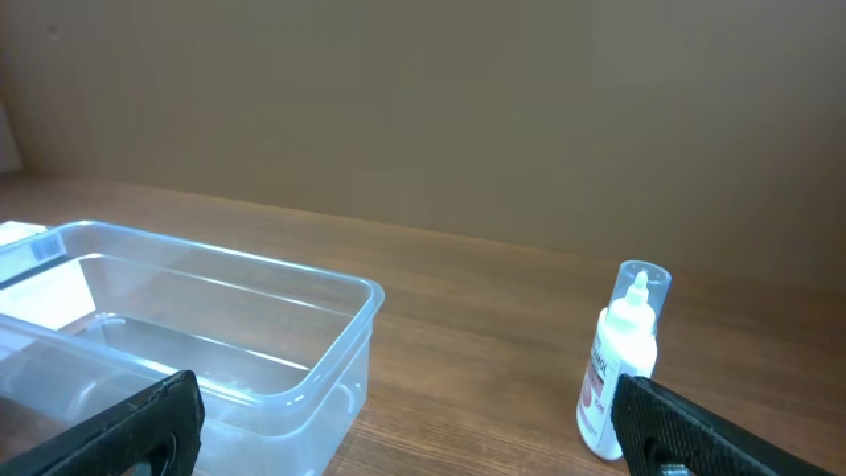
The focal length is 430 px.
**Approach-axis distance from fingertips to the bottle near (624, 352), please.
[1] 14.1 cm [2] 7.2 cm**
[1] 14.1 cm

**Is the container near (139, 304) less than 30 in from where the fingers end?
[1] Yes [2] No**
[1] Yes

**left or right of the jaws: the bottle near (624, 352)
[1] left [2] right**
[2] right

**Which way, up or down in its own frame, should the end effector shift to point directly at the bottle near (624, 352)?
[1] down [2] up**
[1] down

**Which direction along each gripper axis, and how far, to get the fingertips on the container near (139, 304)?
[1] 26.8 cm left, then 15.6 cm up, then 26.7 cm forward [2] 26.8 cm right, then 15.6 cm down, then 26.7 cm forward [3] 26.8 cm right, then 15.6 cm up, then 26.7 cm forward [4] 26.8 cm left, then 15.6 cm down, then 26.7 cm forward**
[4] 26.8 cm left, then 15.6 cm down, then 26.7 cm forward

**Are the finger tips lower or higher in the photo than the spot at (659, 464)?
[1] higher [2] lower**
[1] higher

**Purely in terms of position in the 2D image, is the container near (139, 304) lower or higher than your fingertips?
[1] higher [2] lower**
[1] higher

